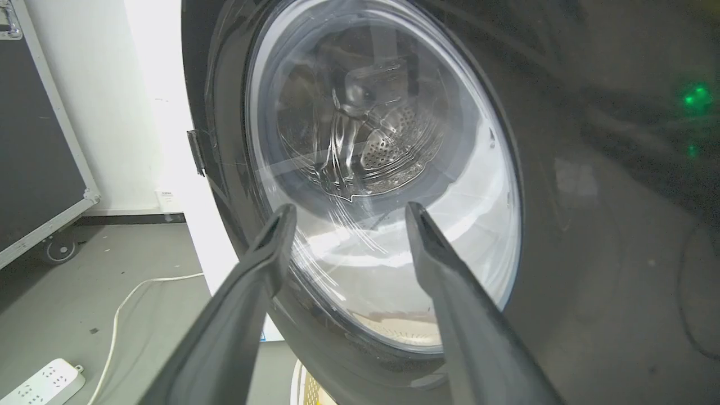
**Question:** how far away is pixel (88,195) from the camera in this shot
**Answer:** That's 91.2 cm.

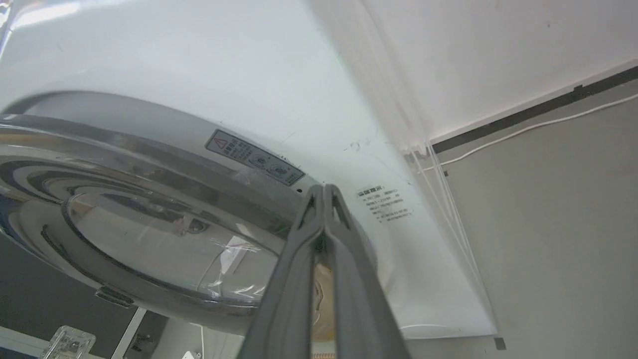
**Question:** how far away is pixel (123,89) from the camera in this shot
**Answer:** That's 14.3 cm.

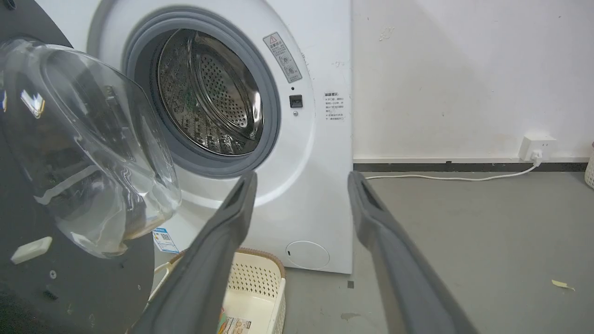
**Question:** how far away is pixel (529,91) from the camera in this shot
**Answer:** That's 72.8 cm.

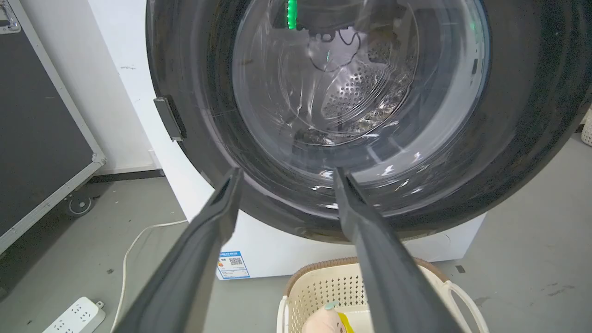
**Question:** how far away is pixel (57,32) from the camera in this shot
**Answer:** That's 72.5 cm.

